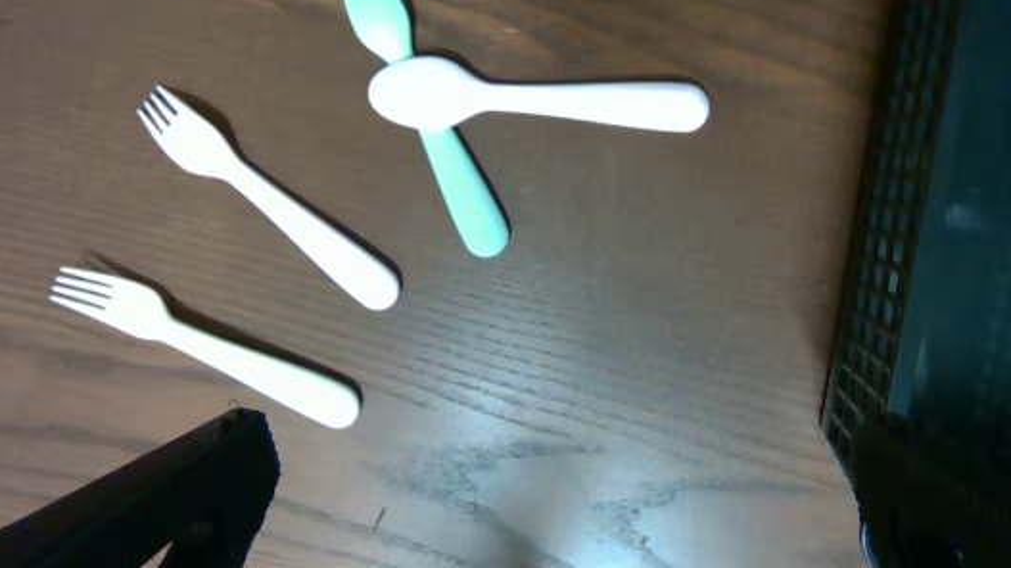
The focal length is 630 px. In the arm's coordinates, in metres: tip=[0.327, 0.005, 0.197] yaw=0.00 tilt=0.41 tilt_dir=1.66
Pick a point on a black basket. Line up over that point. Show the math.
Black basket: pixel (1000, 327)
Going straight down, the gripper lands at: (570, 272)
Gap right in the image ≈ 0.200 m
Gap up in the image ≈ -0.021 m
Image right, in the arm's axes = (cos(yaw), sin(yaw)) = (cos(0.00), sin(0.00)) = (1.000, 0.000)
Image up, in the arm's axes = (-sin(yaw), cos(yaw)) = (0.000, 1.000)
Move = gap right × image right + gap up × image up = 0.200 × (1.000, 0.000) + (-0.021) × (0.000, 1.000) = (0.200, -0.021) m
Goal = tip + move = (0.327, 0.005) + (0.200, -0.021) = (0.527, -0.016) m
Length of the move = √(0.200² + (-0.021)²) = 0.201 m
Already lined up (within 0.02 m)? 0.201 ≥ 0.02, so no
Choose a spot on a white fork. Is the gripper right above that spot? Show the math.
White fork: pixel (194, 144)
Going straight down, the gripper lands at: (570, 272)
Gap right in the image ≈ -0.186 m
Gap up in the image ≈ 0.060 m
Image right, in the arm's axes = (cos(yaw), sin(yaw)) = (cos(0.00), sin(0.00)) = (1.000, 0.000)
Image up, in the arm's axes = (-sin(yaw), cos(yaw)) = (0.000, 1.000)
Move = gap right × image right + gap up × image up = -0.186 × (1.000, 0.000) + 0.060 × (0.000, 1.000) = (-0.186, 0.060) m
Goal = tip + move = (0.327, 0.005) + (-0.186, 0.060) = (0.141, 0.065) m
Length of the move = √((-0.186)² + 0.060²) = 0.195 m
Lined up (within 0.02 m)? 0.195 ≥ 0.02, so no
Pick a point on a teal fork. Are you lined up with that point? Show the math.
Teal fork: pixel (378, 12)
Going straight down, the gripper lands at: (570, 272)
Gap right in the image ≈ -0.091 m
Gap up in the image ≈ 0.122 m
Image right, in the arm's axes = (cos(yaw), sin(yaw)) = (cos(0.00), sin(0.00)) = (1.000, 0.000)
Image up, in the arm's axes = (-sin(yaw), cos(yaw)) = (0.000, 1.000)
Move = gap right × image right + gap up × image up = -0.091 × (1.000, 0.000) + 0.122 × (0.000, 1.000) = (-0.091, 0.122) m
Goal = tip + move = (0.327, 0.005) + (-0.091, 0.122) = (0.236, 0.127) m
Length of the move = √((-0.091)² + 0.122²) = 0.152 m
Lined up (within 0.02 m)? 0.152 ≥ 0.02, so no
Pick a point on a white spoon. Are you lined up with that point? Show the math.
White spoon: pixel (424, 91)
Going straight down, the gripper lands at: (570, 272)
Gap right in the image ≈ -0.069 m
Gap up in the image ≈ 0.086 m
Image right, in the arm's axes = (cos(yaw), sin(yaw)) = (cos(0.00), sin(0.00)) = (1.000, 0.000)
Image up, in the arm's axes = (-sin(yaw), cos(yaw)) = (0.000, 1.000)
Move = gap right × image right + gap up × image up = -0.069 × (1.000, 0.000) + 0.086 × (0.000, 1.000) = (-0.069, 0.086) m
Goal = tip + move = (0.327, 0.005) + (-0.069, 0.086) = (0.258, 0.091) m
Length of the move = √((-0.069)² + 0.086²) = 0.110 m
Lined up (within 0.02 m)? 0.110 ≥ 0.02, so no
